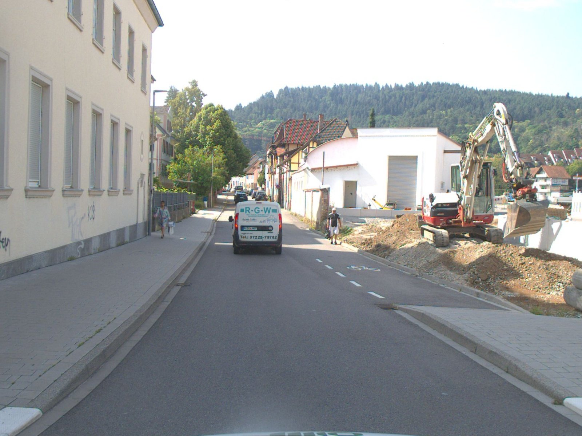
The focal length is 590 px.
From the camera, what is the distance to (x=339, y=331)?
7792 millimetres

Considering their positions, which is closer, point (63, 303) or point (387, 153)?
point (63, 303)

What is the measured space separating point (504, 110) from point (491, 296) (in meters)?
6.08

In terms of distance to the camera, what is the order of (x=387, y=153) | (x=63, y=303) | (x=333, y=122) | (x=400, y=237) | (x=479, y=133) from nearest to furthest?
(x=63, y=303) → (x=479, y=133) → (x=400, y=237) → (x=387, y=153) → (x=333, y=122)

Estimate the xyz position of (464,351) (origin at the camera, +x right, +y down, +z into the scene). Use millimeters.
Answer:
(1975, 1447, 6725)

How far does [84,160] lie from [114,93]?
4.23m

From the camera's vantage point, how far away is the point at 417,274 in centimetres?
1632

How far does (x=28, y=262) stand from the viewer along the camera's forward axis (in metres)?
11.7

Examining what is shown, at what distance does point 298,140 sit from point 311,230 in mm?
37936

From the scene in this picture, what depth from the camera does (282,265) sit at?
57.4 ft

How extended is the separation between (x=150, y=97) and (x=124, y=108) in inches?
231

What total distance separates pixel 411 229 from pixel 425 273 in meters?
8.98

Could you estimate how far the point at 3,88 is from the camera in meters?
10.4

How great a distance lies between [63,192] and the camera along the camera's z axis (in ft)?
45.5

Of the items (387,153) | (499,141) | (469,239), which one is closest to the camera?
(499,141)

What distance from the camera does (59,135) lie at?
1346 cm

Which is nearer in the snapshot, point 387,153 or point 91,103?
point 91,103

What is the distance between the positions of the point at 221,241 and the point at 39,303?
18760mm

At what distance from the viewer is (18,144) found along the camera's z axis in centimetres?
1107

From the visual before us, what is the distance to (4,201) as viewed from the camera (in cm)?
1050

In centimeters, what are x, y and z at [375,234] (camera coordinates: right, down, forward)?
(439, 81, 3045)

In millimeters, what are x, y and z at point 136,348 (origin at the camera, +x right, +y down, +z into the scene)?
(-1774, 1423, 6717)
